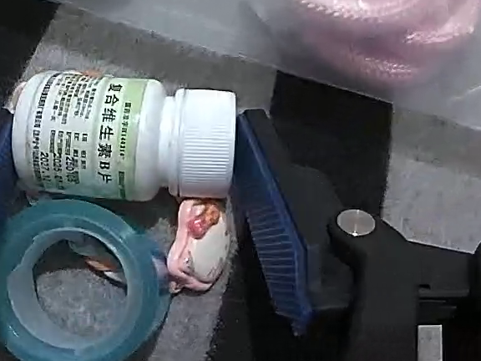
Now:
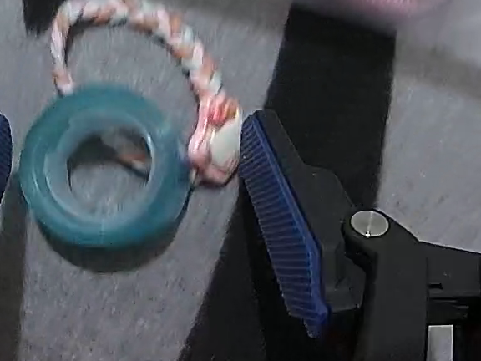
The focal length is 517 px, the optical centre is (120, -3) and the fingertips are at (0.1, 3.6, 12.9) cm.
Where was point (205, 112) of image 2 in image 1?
[184, 222]
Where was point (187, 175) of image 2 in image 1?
[167, 287]
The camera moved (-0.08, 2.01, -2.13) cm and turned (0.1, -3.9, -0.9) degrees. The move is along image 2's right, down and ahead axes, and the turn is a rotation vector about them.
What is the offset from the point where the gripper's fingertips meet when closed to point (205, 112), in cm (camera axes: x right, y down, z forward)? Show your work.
Same point in image 1: (184, 222)
Lens distortion: too large to triangulate
Depth by eye ~ 12.7 cm
Right of the camera = (x - centre x) * depth / focal length = (205 - 120) * 12.7 / 517 = 2.1 cm
Down from the camera = (y - centre y) * depth / focal length = (112 - (-3)) * 12.7 / 517 = 2.8 cm
From the fingertips = (right, down, depth) - fingertips = (2.1, 2.8, 12.7) - (0.1, 3.6, 12.9) = (2.0, -0.8, -0.2) cm
Between the fingers? maybe
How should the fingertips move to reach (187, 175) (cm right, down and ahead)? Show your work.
Same point in image 1: (167, 287)
Lens distortion: too large to triangulate
Depth by eye ~ 11.8 cm
Right of the camera ~ 1.6 cm
Down from the camera ~ 4.3 cm
From the fingertips = (right, down, depth) - fingertips = (1.6, 4.3, 11.8) - (0.1, 3.6, 12.9) = (1.5, 0.7, -1.1) cm
Between the fingers? yes
